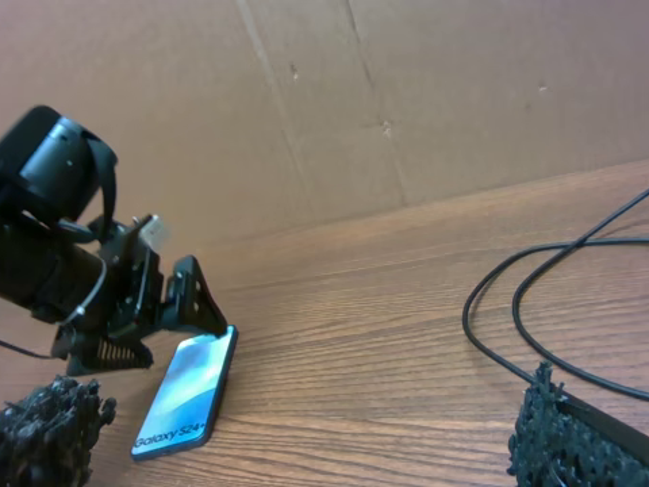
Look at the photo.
What's the camera's distance to pixel (x=188, y=119)? Reply in plain English.
Answer:
The distance between the lens and pixel (x=188, y=119) is 693 mm.
Find the real distance, not the image one, between pixel (x=456, y=353) and pixel (x=22, y=415). Reply in plain English.
Answer:
The real-world distance between pixel (x=456, y=353) and pixel (x=22, y=415) is approximately 330 mm.
Need depth of pixel (x=453, y=291) from the camera. Reply in plain English.
Answer:
In this image, the depth of pixel (x=453, y=291) is roughly 430 mm.
Which is at less depth: pixel (x=442, y=154) or pixel (x=22, y=415)? Reply in plain English.
Answer:
Checking pixel (x=442, y=154) against pixel (x=22, y=415), the one with less depth is pixel (x=22, y=415).
